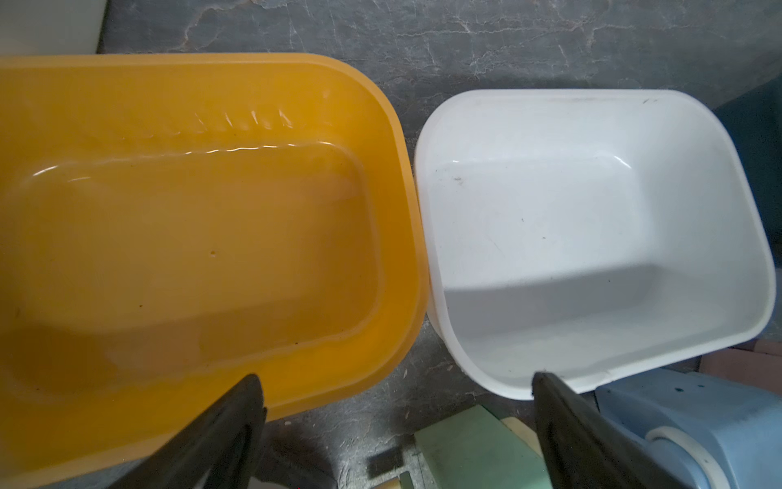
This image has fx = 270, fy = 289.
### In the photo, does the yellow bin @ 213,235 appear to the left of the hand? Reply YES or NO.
YES

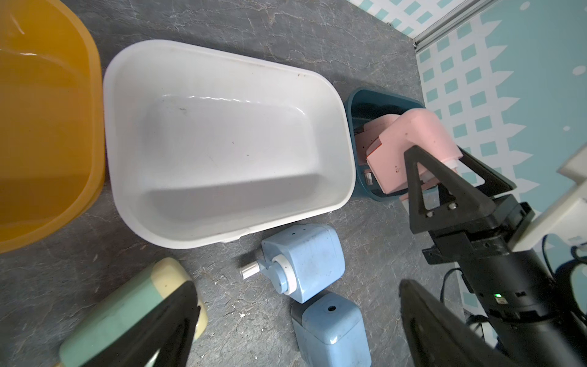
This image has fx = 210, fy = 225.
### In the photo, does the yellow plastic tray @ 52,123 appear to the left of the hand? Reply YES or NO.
YES

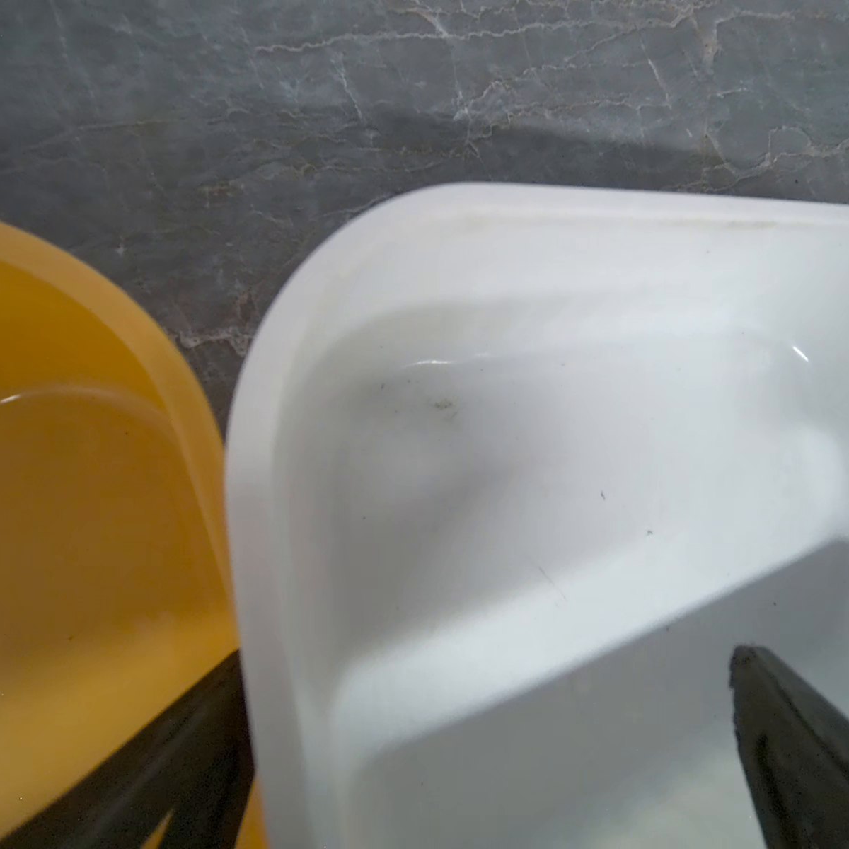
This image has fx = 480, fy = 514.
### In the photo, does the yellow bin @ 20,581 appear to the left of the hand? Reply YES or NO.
YES

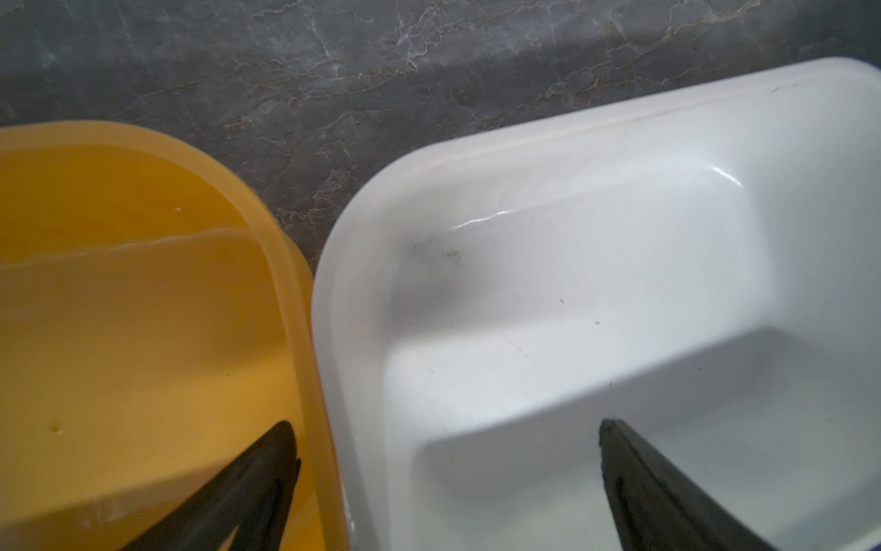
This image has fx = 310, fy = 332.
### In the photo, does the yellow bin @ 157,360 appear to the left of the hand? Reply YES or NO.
YES

